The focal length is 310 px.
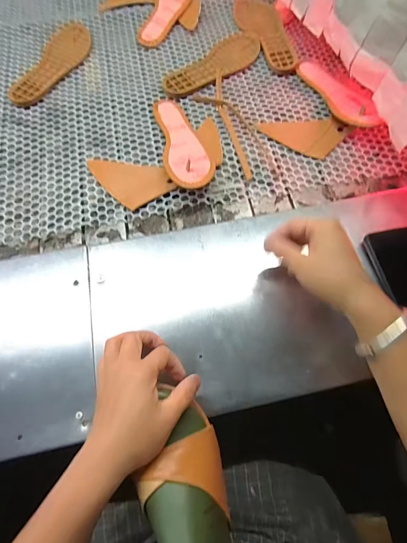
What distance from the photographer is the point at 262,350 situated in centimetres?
36.5

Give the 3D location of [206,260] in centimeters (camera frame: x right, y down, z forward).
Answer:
(0.4, -1.4, 41.2)

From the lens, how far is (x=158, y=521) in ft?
0.854

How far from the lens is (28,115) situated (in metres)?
0.557

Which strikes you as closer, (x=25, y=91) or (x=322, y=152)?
(x=322, y=152)

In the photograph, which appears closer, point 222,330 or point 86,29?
point 222,330

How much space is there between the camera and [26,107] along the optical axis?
1.850ft

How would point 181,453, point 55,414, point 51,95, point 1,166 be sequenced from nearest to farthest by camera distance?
point 181,453 → point 55,414 → point 1,166 → point 51,95

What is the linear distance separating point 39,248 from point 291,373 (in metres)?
0.391

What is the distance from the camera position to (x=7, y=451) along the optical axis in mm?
324

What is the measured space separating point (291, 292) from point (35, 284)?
1.078ft

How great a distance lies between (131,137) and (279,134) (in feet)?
0.859

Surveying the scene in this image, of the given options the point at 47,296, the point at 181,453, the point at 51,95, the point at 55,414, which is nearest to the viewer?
the point at 181,453

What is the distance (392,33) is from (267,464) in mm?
611

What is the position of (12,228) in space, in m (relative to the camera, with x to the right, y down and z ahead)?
(-0.293, -0.066, 0.468)

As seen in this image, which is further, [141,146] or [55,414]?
[141,146]

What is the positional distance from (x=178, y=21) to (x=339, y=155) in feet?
1.538

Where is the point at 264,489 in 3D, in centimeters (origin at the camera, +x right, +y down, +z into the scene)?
(7.8, 27.9, 39.4)

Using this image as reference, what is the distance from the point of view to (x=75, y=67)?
612 mm

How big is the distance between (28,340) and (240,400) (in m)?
0.259

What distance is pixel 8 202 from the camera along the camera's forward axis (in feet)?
1.591

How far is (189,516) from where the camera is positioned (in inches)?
10.17

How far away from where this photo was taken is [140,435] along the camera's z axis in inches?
10.22
